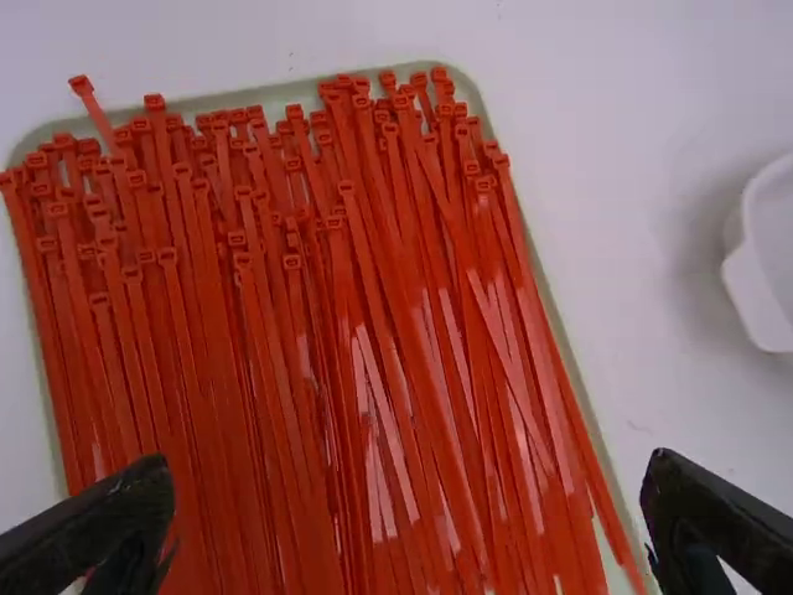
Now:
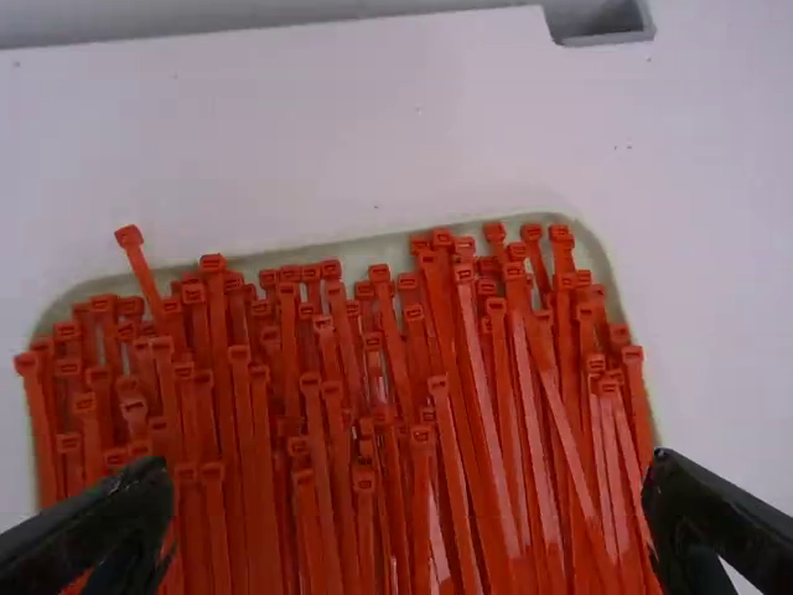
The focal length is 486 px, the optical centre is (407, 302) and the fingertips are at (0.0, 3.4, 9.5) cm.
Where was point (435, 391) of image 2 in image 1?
[344, 192]
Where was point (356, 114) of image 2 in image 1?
out of view
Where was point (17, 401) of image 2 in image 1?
out of view
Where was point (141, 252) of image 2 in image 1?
[94, 97]
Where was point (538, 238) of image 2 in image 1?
[424, 84]
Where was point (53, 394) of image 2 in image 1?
[30, 207]
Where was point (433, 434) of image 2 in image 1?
[344, 223]
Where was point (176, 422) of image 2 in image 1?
[134, 219]
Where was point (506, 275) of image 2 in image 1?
[396, 105]
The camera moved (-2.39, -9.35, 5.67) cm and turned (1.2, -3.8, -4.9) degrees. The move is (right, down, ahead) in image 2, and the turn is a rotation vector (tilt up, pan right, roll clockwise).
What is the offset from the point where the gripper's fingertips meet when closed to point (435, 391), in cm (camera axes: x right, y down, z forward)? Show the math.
In image 1: (344, 192)
Lens distortion: small
Corrected for the turn = (344, 192) rotated by (-1.2, 3.8, 4.9) degrees = (386, 200)
Disparity in y = 200 - 391 = -191 px
Pixels from centre = 200 - 302 = -102 px
Depth = (focal length * move down - pixels from centre * move ahead) / disparity = (486 * (-9.35) - (-102) * 5.67) / (-191) = (-4544.1 - (-578.34)) / (-191) = -3965.76 / (-191) = 20.8 cm
Right of the camera = (x - centre x) * depth / focal length = (435 - 407) * 20.8 / 486 = 1.2 cm
Down from the camera = (y - centre y) * depth / focal length = (391 - 302) * 20.8 / 486 = 3.8 cm
Offset = (right, down, depth) - fingertips = (1.2, 3.8, 20.8) - (0.0, 3.4, 9.5) = (1.2, 0.4, 11.3) cm
Between the fingers? no
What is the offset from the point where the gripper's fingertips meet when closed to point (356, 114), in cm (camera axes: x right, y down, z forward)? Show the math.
In image 1: out of view, so can't triangulate
Estimated depth ~ 25.0 cm
Right of the camera = (x - centre x) * depth / focal length = (356 - 407) * 25.0 / 486 = -2.6 cm
Down from the camera = (y - centre y) * depth / focal length = (114 - 302) * 25.0 / 486 = -9.7 cm
Offset = (right, down, depth) - fingertips = (-2.6, -9.7, 25.0) - (0.0, 3.4, 9.5) = (-2.6, -13.1, 15.5) cm
Between the fingers? no
